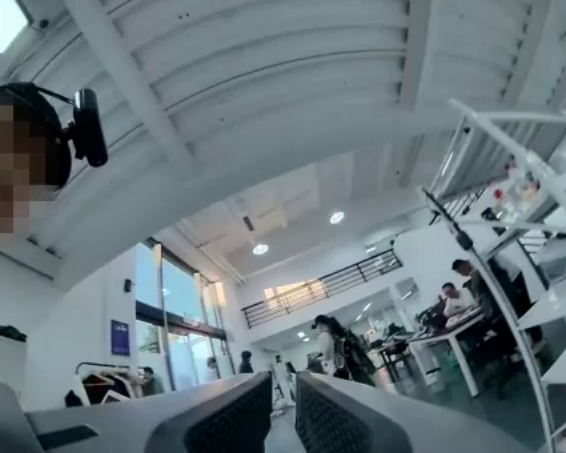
Which lies at a shorter distance from the camera: the spot at (124, 327) or the spot at (161, 281)? Reply in plain English.
Answer: It looks like the spot at (124, 327) is nearer.
Estimate the camera's range to the spot at (271, 172). No need to be exact. Reply in plain English.
Answer: Roughly 5 ft.
i need the depth for the spot at (420, 116)
No need to be exact. Reply in plain English.
Answer: Somewhere near 5 ft.
The spot at (276, 104) closer than 2.3 ft to the lens?
Answer: no
Camera distance of the spot at (290, 124)? No need to be exact. Reply in plain English.
Answer: Roughly 5 ft from the viewpoint.
How far are the spot at (420, 116) and the spot at (318, 107) from each other? No need to be exact. Reply in plain English.
Answer: The distance is about 3 ft.
How far off is the spot at (318, 107) from whoever took this picture? No need to be exact. Reply in plain English.
Answer: The camera is 5 ft from the spot at (318, 107).
